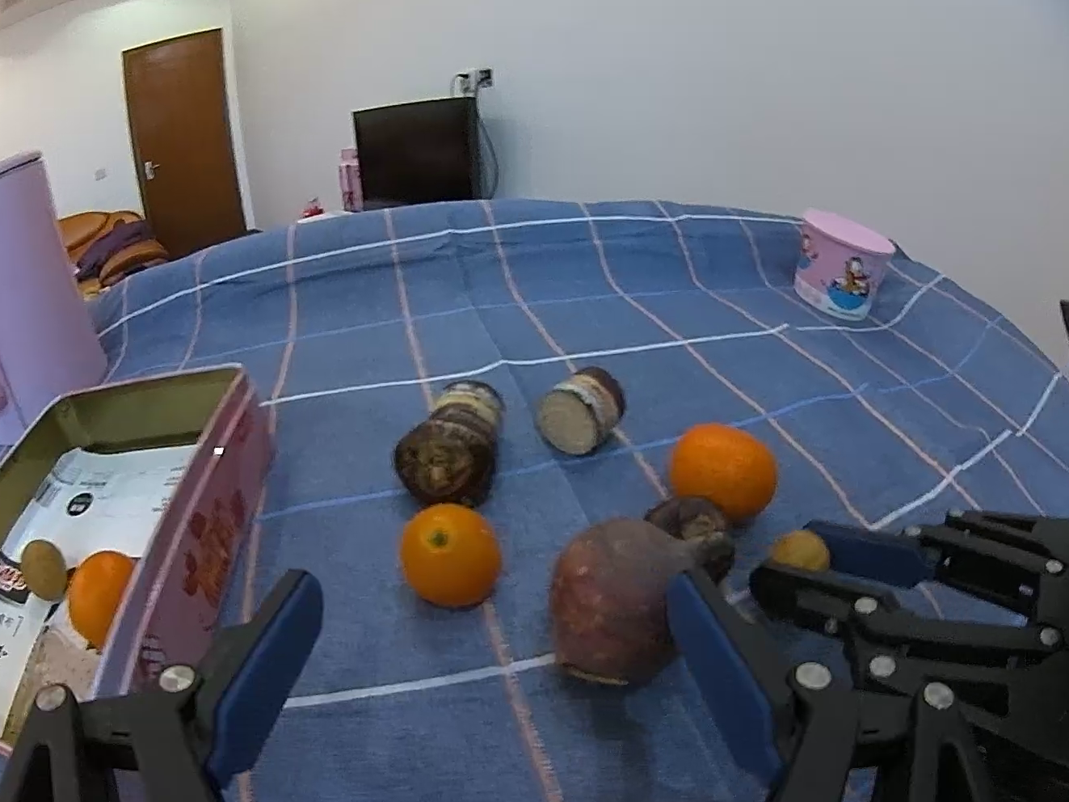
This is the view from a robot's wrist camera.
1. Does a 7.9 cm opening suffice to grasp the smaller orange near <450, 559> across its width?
yes
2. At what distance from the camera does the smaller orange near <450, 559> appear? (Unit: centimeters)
about 14.7 cm
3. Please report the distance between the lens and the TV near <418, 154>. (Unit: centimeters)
about 159.6 cm
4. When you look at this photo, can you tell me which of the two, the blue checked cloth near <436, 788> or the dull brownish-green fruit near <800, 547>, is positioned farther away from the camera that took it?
the dull brownish-green fruit
